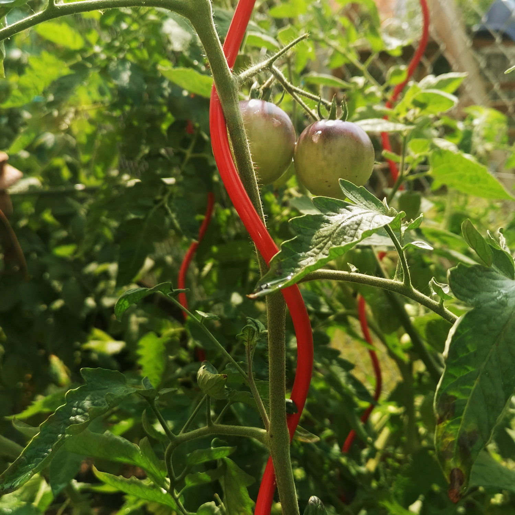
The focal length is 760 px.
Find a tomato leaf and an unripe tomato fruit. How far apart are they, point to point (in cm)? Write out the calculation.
Tomato leaf: pixel (325, 236), depth ≈ 34.0 cm
Unripe tomato fruit: pixel (268, 138), depth ≈ 42.8 cm
Difference across the image ≈ 6.2 cm
Depth difference = 42.8 - 34.0 = 8.8 cm
Distance = √(difference across the image² + depth difference²) = √(6.2² + 8.8²) = 10.8 cm
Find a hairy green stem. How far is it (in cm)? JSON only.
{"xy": [252, 187], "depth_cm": 39.1}
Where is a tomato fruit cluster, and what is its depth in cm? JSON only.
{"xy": [309, 150], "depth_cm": 43.3}
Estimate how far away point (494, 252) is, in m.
0.39
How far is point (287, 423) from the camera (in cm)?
41.9
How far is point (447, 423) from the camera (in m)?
0.34
